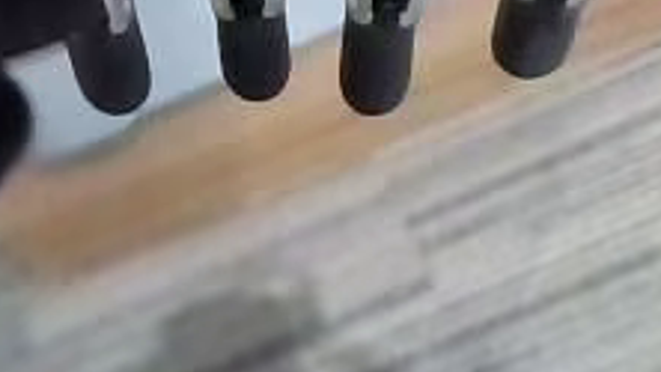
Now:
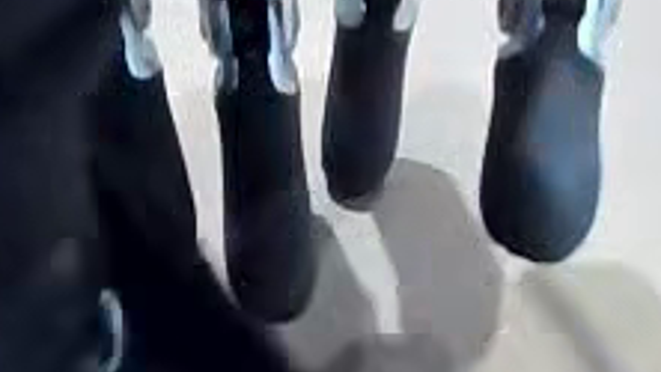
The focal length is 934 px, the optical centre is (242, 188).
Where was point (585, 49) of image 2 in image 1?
moved
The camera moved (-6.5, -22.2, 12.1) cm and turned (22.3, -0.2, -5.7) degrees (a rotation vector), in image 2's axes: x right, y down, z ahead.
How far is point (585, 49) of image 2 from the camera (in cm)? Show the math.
In image 1: it moved, so can't triangulate
Depth by eye: about 11.1 cm
